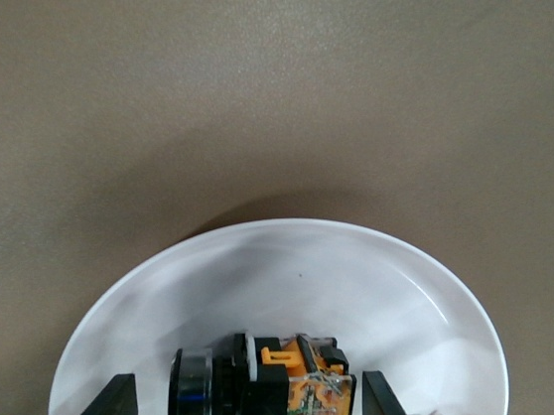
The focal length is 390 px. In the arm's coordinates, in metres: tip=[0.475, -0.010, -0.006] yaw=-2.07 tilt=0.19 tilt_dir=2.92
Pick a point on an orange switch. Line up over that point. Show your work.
Orange switch: pixel (272, 397)
Spot straight below the gripper: (248, 379)
Gap right in the picture ≈ 0.009 m
Gap up in the picture ≈ 0.011 m (as if seen from straight overhead; perspective puts the point's pixel below the landing spot)
Picture right, in the arm's axes = (cos(yaw), sin(yaw)) = (cos(-2.07), sin(-2.07)) = (-0.479, -0.878)
Picture up, in the arm's axes = (-sin(yaw), cos(yaw)) = (0.878, -0.479)
Move = gap right * picture right + gap up * picture up = 0.009 * (-0.479, -0.878) + 0.011 * (0.878, -0.479) = (0.005, -0.013) m
Goal = tip + move = (0.475, -0.010) + (0.005, -0.013) = (0.480, -0.023) m
Length of the move = sqrt(0.005^2 + (-0.013)^2) = 0.014 m
Lined up before moving (within 0.02 m)? 0.014 < 0.02, so yes
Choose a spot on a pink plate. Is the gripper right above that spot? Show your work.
Pink plate: pixel (282, 278)
Spot straight below the gripper: (248, 379)
Gap right in the picture ≈ 0.014 m
Gap up in the picture ≈ 0.047 m
Picture right, in the arm's axes = (cos(yaw), sin(yaw)) = (cos(-2.07), sin(-2.07)) = (-0.479, -0.878)
Picture up, in the arm's axes = (-sin(yaw), cos(yaw)) = (0.878, -0.479)
Move = gap right * picture right + gap up * picture up = 0.014 * (-0.479, -0.878) + 0.047 * (0.878, -0.479) = (0.035, -0.035) m
Goal = tip + move = (0.475, -0.010) + (0.035, -0.035) = (0.510, -0.045) m
Length of the move = sqrt(0.035^2 + (-0.035)^2) = 0.049 m
Lined up (within 0.02 m)? 0.049 >= 0.02, so no
